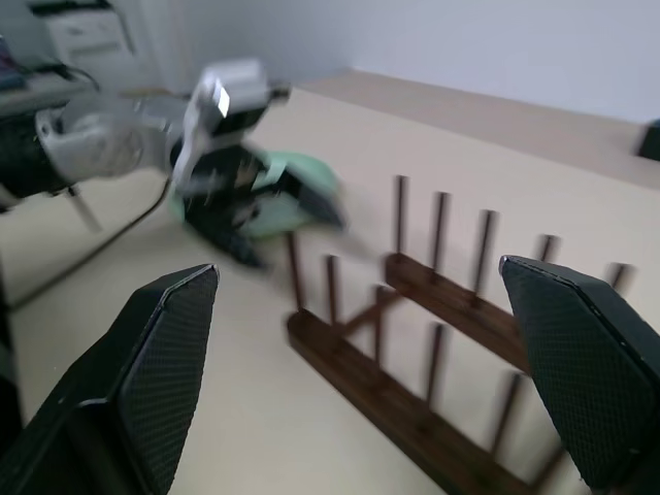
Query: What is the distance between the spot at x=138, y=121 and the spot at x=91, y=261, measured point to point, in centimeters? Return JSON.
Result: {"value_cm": 15.8}
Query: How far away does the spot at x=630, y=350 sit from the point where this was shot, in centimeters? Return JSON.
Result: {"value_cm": 6.2}
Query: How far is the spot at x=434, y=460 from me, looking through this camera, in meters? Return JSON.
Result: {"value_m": 0.209}
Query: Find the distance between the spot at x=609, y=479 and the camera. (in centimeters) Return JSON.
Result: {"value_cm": 6.5}
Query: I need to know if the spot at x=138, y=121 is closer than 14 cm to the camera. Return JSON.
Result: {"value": false}
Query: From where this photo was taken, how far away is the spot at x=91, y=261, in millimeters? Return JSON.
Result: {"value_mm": 397}
